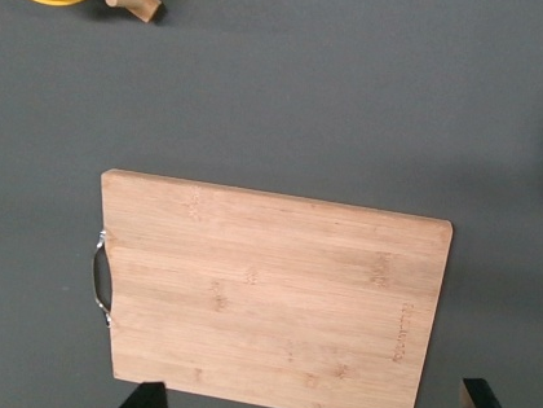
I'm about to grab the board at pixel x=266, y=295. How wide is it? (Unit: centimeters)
~32.5 centimetres.
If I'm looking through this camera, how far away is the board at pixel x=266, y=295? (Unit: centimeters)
~49.2 centimetres.
